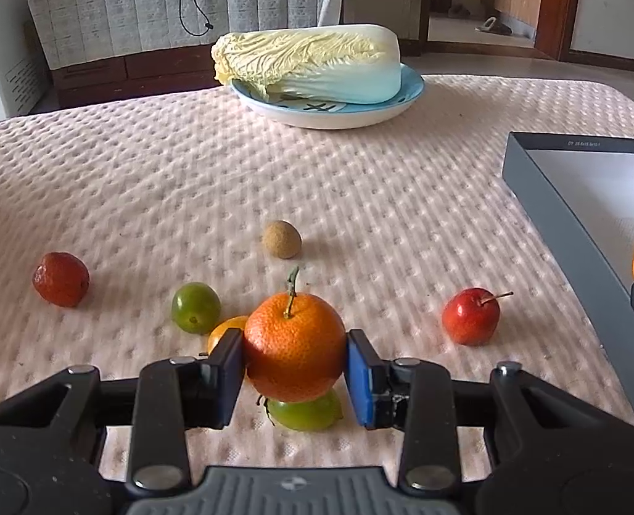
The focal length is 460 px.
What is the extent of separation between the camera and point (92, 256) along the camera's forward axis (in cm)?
28.6

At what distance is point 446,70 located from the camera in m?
2.01

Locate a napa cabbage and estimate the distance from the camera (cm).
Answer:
(309,62), 41.6 cm

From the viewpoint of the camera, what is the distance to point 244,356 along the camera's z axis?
0.15m

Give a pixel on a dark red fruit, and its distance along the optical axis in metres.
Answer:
[60, 278], 0.237 metres

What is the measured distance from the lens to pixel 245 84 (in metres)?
0.45

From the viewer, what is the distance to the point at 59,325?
0.24 m

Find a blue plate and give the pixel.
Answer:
[327,107]

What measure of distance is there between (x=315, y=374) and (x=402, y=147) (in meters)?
0.30

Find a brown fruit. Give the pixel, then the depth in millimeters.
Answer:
[282,239], 278 millimeters

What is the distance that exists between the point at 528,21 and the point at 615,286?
3119 mm

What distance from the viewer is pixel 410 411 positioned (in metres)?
0.09

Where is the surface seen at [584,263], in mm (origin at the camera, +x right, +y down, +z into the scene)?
(163, 5, 247)

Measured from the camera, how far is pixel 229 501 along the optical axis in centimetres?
5.4

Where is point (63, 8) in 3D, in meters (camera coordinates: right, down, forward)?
(-0.935, -0.918, 1.339)

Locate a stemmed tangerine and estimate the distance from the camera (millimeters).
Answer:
(295, 345), 141 millimeters

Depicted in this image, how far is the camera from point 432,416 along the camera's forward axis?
8.1 centimetres

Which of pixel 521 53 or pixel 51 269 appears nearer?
pixel 51 269

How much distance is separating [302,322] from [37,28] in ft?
6.03

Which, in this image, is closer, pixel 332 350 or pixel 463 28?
pixel 332 350

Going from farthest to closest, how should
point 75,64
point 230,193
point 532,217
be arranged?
point 75,64
point 230,193
point 532,217

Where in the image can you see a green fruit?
(304, 411)

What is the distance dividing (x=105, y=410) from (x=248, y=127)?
0.38m
